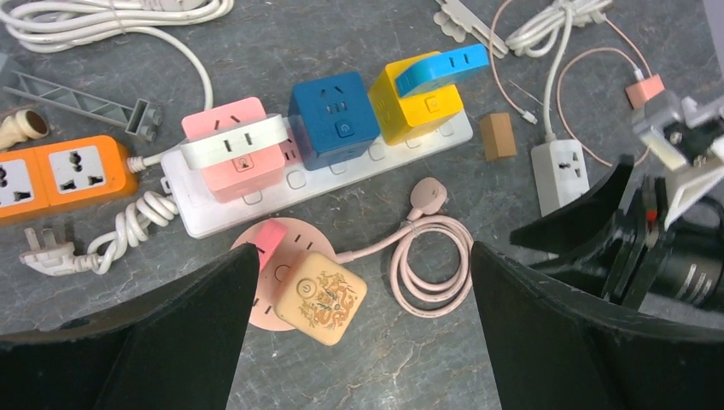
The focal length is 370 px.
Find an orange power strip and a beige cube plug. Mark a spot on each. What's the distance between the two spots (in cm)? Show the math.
Orange power strip: at (60, 175), depth ≈ 28.9 cm
Beige cube plug: at (323, 297), depth ≈ 27.8 cm
Offset across the image ≈ 22.9 cm
Depth offset = 28.9 - 27.8 = 1.1 cm
Distance = √(offset across the image² + depth offset²) = √(22.9² + 1.1²) = 22.9 cm
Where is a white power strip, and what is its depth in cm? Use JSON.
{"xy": [257, 209], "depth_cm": 32.9}
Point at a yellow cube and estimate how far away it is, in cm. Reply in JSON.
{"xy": [414, 102], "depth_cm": 31.7}
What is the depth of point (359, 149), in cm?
32.1
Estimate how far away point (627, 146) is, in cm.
50.0
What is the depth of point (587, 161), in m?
0.48
